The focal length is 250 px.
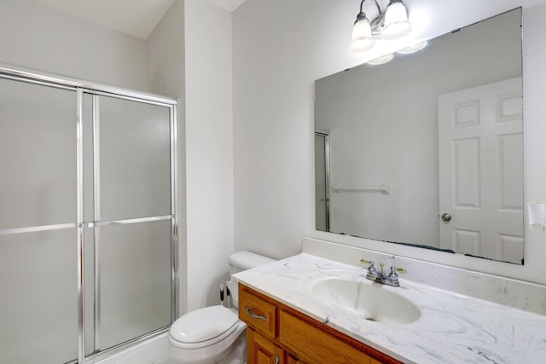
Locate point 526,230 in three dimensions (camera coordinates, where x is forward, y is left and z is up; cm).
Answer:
(86, -87, -17)

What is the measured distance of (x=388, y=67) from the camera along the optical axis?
1190 millimetres

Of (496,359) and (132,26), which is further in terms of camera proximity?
(132,26)

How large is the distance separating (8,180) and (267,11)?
2011 millimetres

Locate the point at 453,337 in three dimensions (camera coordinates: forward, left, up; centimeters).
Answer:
(71, -51, -44)

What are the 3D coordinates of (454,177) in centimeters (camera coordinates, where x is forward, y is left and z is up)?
(102, -73, 2)

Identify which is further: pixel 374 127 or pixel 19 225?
pixel 19 225

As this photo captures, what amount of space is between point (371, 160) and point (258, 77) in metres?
1.11

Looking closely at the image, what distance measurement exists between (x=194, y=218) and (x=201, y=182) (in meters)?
0.28

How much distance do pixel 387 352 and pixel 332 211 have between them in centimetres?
83

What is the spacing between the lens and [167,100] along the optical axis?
193 centimetres

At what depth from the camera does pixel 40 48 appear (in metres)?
2.02

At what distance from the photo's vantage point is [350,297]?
3.72ft

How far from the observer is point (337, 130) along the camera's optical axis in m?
1.42

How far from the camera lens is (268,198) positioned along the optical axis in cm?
183

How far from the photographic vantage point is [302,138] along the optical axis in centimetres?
159

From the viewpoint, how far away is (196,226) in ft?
6.37

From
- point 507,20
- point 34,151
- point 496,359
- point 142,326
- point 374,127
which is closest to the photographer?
point 496,359

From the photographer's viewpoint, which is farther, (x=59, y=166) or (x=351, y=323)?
(x=59, y=166)

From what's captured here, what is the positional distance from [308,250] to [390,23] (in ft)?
3.95

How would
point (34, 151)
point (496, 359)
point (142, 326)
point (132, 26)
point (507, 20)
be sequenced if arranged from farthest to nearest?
1. point (132, 26)
2. point (142, 326)
3. point (34, 151)
4. point (507, 20)
5. point (496, 359)

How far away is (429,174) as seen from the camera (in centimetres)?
108

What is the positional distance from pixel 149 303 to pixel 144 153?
3.82ft
